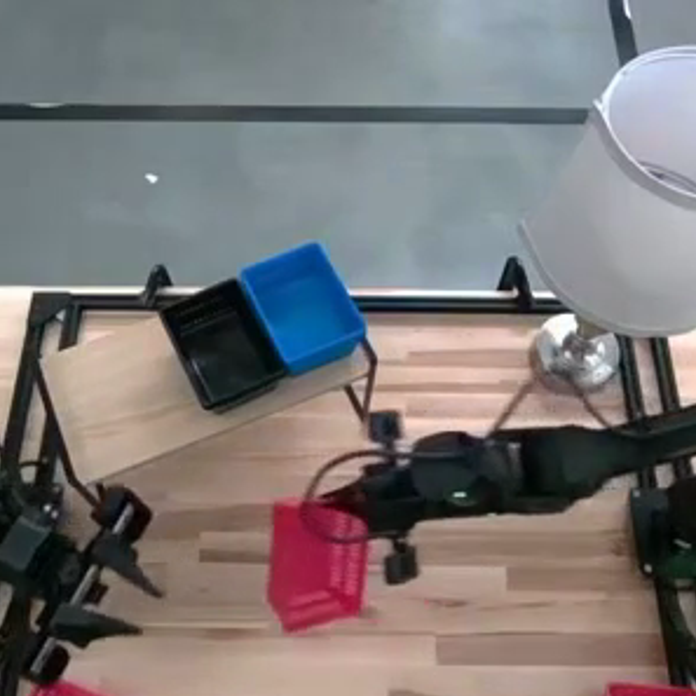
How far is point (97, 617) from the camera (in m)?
0.65
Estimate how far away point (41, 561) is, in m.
0.66
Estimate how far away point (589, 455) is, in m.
0.69
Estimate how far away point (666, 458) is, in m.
0.68
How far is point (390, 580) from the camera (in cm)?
76.6
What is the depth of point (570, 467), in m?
0.69
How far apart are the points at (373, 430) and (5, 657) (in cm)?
39.9
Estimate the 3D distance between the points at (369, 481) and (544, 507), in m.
0.17
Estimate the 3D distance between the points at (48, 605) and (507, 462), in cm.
43.7
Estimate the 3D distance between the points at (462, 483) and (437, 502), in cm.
9.3
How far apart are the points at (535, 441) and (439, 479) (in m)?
0.11
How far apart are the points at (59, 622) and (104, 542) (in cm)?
7.7
